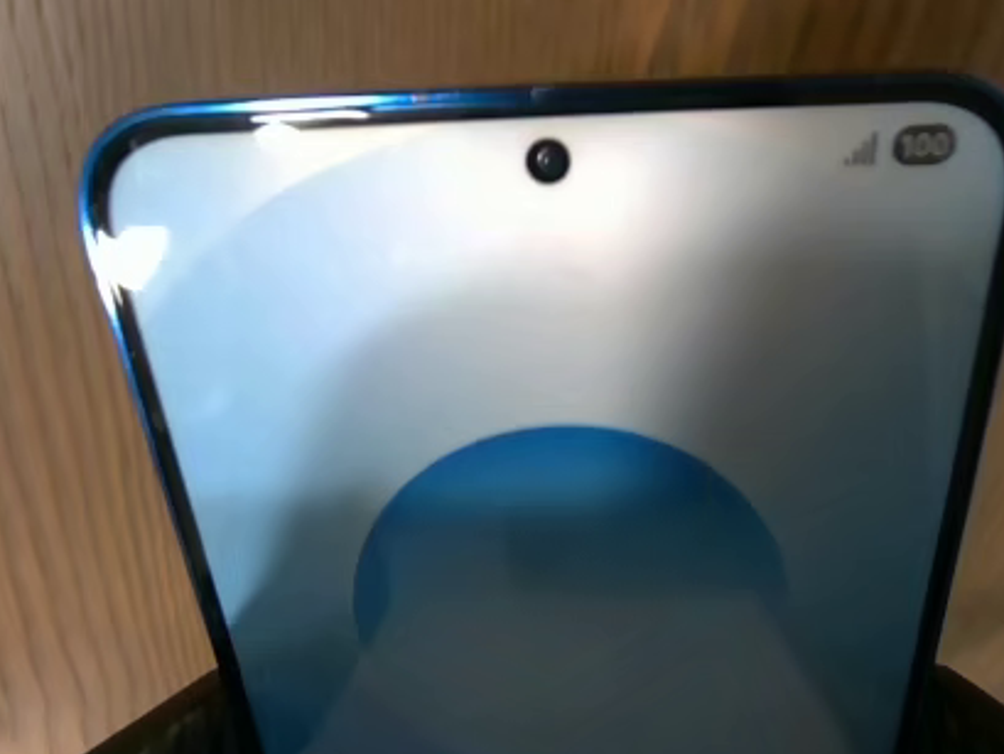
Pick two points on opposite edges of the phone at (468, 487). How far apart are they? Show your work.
Actual size: about 7.9 cm
Edges: (168, 496), (973, 474)
Size in pixels = sqrt((973 - 168)^2 + (496 - 474)^2) = 805 px
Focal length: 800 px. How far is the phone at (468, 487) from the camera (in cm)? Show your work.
Depth = focal length * actual size / size in pixels = 800 * 7.9 / 805 = 7.9 cm
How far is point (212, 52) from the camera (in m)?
0.16
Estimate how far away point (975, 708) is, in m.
0.08
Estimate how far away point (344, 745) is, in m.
0.09
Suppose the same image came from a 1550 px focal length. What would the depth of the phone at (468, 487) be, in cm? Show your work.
Depth = focal length * actual size / size in pixels = 1550 * 7.9 / 805 = 15.2 cm
